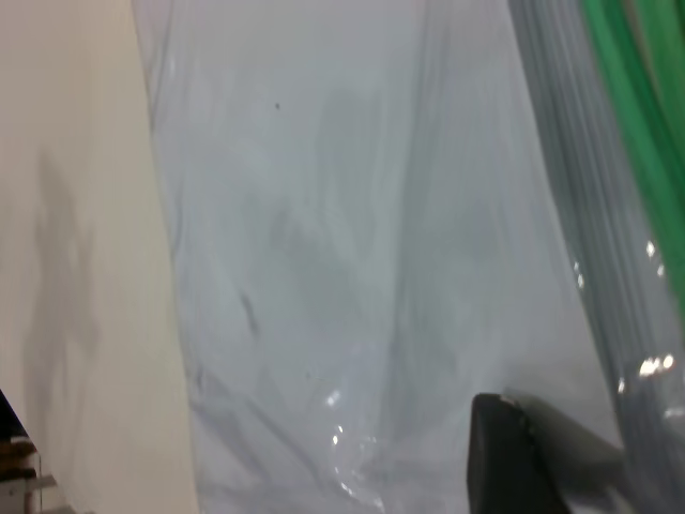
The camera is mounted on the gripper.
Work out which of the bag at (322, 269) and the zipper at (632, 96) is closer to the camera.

The zipper.

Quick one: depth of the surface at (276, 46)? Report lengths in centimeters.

About 23.1 cm.

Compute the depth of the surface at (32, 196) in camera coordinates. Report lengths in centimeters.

About 50.2 cm.

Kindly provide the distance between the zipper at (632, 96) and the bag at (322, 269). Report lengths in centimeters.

About 11.1 cm.

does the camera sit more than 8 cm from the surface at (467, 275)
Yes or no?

Yes.

